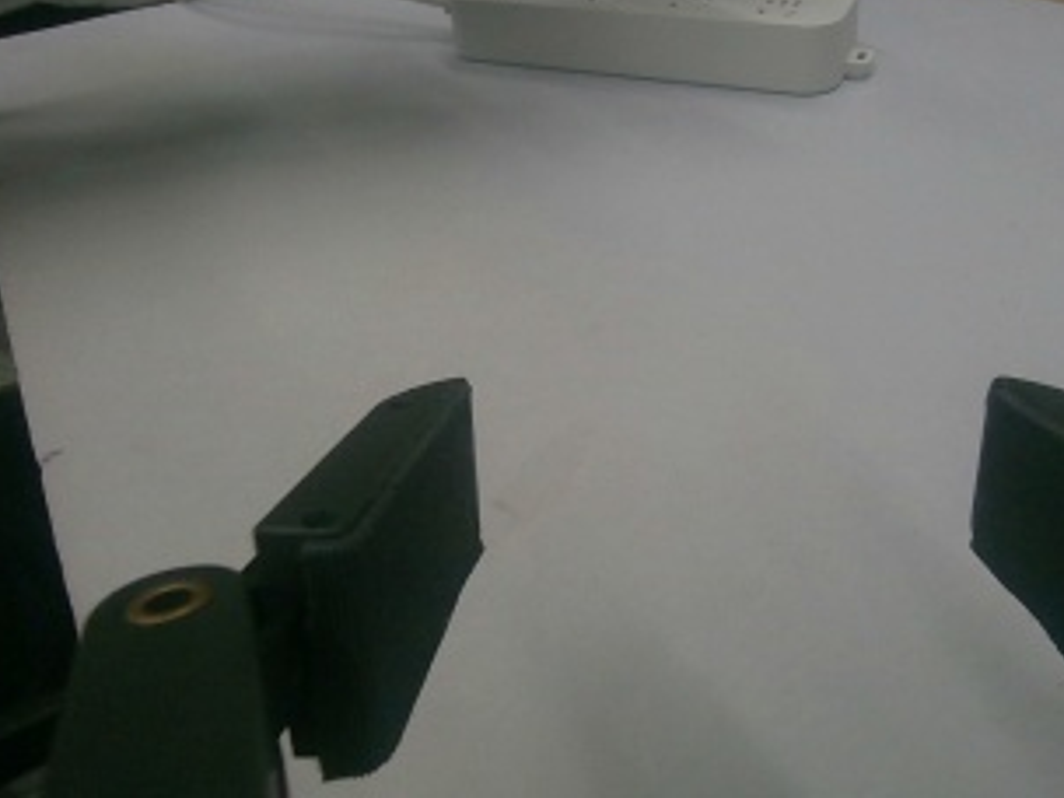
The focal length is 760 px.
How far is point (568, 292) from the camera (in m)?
0.243
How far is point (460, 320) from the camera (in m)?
0.235
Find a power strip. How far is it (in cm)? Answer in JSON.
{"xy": [722, 29], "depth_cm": 33.8}
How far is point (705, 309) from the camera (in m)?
0.234
